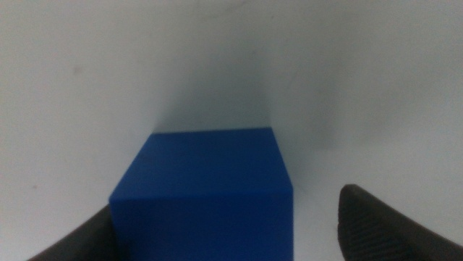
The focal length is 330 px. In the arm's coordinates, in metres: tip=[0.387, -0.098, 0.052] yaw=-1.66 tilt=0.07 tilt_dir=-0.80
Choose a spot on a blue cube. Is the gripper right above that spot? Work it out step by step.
Blue cube: pixel (201, 198)
Spot straight below the gripper: (242, 216)
Offset right in the picture ≈ -0.013 m
Offset up in the picture ≈ 0.021 m
Picture right, in the arm's axes = (cos(yaw), sin(yaw)) = (cos(-1.66), sin(-1.66)) = (-0.089, -0.996)
Picture up, in the arm's axes = (-sin(yaw), cos(yaw)) = (0.996, -0.089)
Move = offset right · picture right + offset up · picture up = -0.013 · (-0.089, -0.996) + 0.021 · (0.996, -0.089) = (0.022, 0.011) m
Target = tip + move = (0.387, -0.098) + (0.022, 0.011) = (0.409, -0.087) m
Distance to move = √(0.022² + 0.011²) = 0.025 m
Lined up (within 0.02 m)? 0.025 ≥ 0.02, so no
